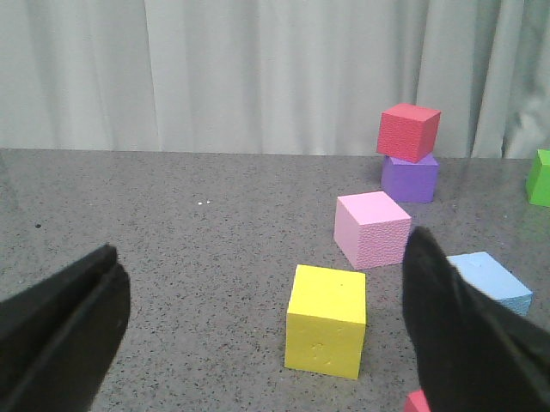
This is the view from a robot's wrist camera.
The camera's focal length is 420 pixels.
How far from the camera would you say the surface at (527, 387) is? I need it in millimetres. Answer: About 63 millimetres.
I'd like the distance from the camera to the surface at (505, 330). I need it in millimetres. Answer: About 70 millimetres.
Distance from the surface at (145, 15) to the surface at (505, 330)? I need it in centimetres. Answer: About 69.8 centimetres.
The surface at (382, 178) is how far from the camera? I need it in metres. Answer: About 0.639 metres.
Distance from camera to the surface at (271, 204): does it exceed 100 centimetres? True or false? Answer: False.
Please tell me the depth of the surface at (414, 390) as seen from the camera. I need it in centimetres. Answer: About 33.6 centimetres.
